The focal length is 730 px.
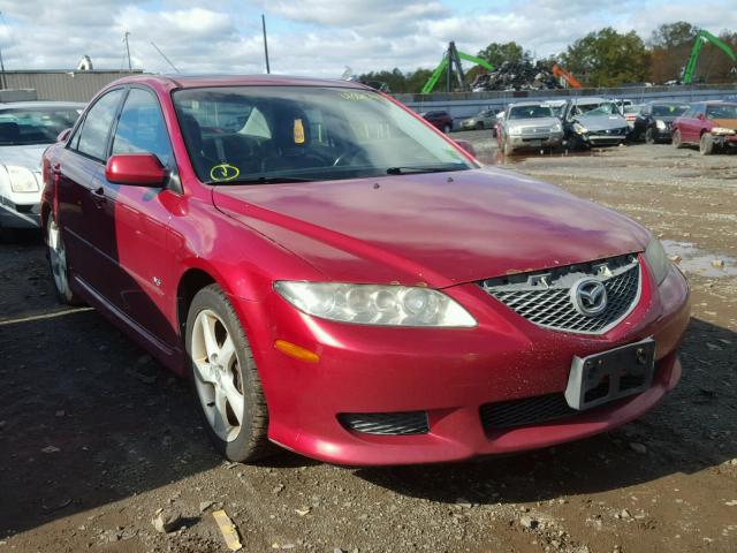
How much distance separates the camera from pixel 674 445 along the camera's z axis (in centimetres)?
316

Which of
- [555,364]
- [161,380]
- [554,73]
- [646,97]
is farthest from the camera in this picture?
[554,73]

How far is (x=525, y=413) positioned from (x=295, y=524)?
0.92 metres

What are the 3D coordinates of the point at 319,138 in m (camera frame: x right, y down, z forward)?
(-0.26, -0.72, 3.86)

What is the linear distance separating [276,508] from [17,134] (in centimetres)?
795

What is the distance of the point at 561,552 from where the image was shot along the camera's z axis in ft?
8.00

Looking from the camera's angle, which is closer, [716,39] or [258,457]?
[258,457]

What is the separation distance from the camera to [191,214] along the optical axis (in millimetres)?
3221

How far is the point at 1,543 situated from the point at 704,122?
20.7 m

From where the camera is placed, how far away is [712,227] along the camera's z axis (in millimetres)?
8258

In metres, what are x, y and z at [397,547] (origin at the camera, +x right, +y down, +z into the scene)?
(0.10, 0.92, 2.49)

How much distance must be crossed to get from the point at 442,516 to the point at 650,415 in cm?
135

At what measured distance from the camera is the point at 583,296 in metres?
2.65

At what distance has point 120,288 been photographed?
411 cm

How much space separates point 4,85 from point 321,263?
4009cm

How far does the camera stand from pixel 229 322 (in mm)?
2834

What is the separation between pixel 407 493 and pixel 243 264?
1.08m

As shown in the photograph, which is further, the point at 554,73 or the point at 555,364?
the point at 554,73

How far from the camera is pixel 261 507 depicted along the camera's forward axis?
275 centimetres

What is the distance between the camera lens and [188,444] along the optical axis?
329 cm

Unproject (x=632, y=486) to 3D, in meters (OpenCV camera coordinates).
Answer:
(1.02, 0.81, 2.84)

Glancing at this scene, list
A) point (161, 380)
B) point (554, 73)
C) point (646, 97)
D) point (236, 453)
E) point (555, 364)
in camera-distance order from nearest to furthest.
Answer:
point (555, 364)
point (236, 453)
point (161, 380)
point (646, 97)
point (554, 73)

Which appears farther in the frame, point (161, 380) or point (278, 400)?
point (161, 380)
